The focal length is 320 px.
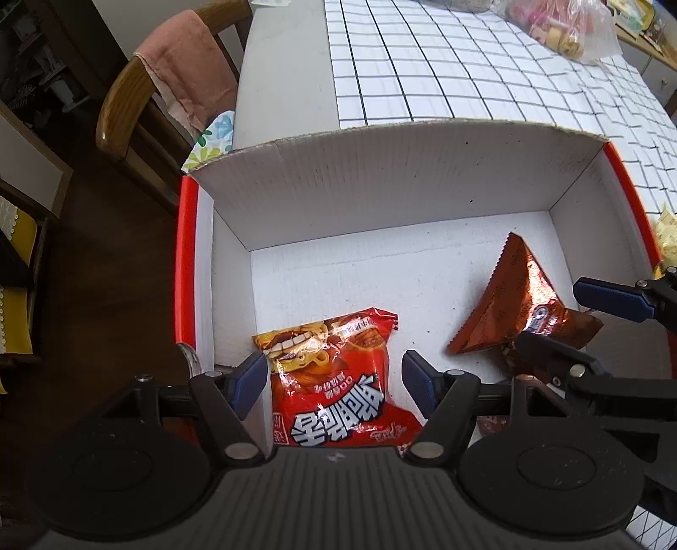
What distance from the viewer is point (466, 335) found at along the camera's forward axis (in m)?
0.20

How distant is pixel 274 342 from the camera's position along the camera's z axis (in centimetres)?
20.0

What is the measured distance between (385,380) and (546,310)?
107 millimetres

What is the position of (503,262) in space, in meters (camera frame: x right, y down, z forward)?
(0.109, -0.012, 0.184)

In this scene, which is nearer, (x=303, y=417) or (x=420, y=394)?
(x=420, y=394)

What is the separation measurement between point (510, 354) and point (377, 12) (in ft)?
1.68

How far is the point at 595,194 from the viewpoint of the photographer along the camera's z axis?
0.17 metres

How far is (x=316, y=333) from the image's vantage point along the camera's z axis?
197 mm

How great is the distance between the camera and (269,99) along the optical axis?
0.31m

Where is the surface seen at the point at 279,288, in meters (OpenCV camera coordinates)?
(-0.042, 0.005, 0.240)

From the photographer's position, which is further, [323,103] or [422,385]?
[323,103]

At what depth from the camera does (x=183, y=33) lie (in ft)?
1.27

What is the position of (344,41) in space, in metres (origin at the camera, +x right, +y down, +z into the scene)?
(0.013, -0.321, 0.332)

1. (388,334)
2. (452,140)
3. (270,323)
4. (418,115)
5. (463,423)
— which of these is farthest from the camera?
(418,115)

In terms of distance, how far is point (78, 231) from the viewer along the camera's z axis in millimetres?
1187

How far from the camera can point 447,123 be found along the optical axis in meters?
0.14

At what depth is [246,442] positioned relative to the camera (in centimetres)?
6.3

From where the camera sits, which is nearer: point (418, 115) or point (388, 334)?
point (388, 334)

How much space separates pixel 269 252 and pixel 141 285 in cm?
106.1

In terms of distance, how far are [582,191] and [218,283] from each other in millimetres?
270

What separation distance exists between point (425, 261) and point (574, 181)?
146 millimetres

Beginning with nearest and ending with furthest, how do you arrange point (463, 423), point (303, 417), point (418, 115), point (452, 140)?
point (463, 423)
point (452, 140)
point (303, 417)
point (418, 115)

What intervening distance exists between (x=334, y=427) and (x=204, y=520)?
0.478 feet
